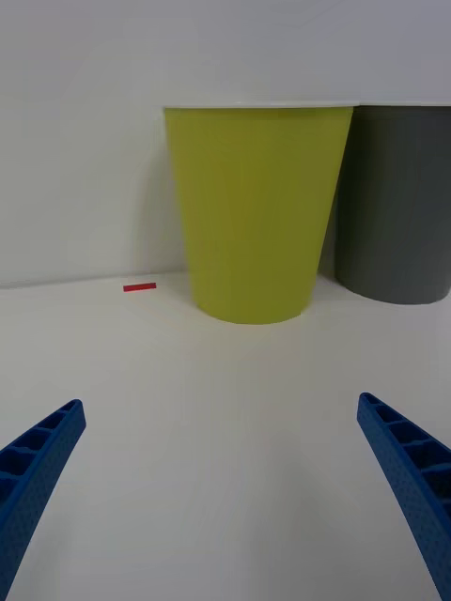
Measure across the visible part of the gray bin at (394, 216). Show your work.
Actual span ≈ 22.8 cm
Opposite edges: (393, 107), (393, 302)
Span in the image = 302 - 107 = 195 px
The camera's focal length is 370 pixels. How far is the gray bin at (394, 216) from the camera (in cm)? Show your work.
Depth = focal length · actual span / span in the image = 370 · 22.8 / 195 = 43.3 cm
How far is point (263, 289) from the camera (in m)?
0.41
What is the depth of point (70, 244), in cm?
52.1
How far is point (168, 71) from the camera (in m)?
0.44
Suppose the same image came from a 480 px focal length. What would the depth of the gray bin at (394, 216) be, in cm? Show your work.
Depth = focal length · actual span / span in the image = 480 · 22.8 / 195 = 56.1 cm
